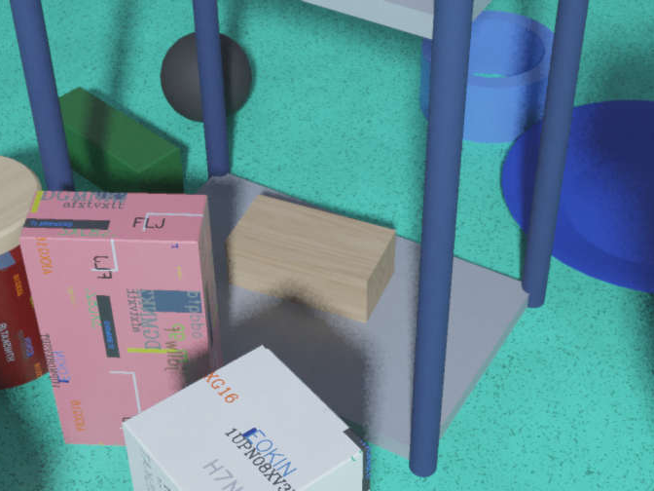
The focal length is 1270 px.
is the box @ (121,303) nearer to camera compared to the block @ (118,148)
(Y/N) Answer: Y
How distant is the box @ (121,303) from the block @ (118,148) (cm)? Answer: around 23.4 centimetres
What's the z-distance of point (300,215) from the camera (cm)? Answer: around 78.9 centimetres
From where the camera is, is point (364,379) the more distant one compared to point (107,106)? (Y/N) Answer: N
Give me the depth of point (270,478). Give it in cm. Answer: around 47.2 centimetres
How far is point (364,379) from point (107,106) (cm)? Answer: around 28.8 centimetres
